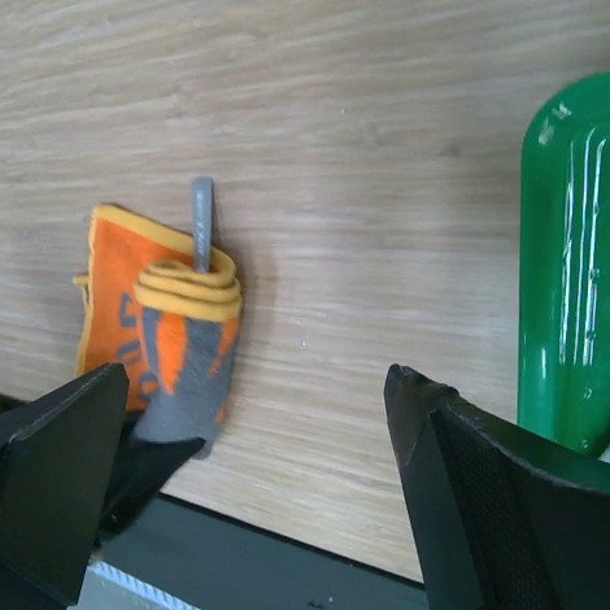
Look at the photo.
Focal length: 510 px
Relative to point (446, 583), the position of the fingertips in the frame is higher.
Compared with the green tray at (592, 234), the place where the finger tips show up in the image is lower.
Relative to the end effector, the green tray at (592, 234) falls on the right.
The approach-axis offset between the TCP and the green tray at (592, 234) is 0.07 m.
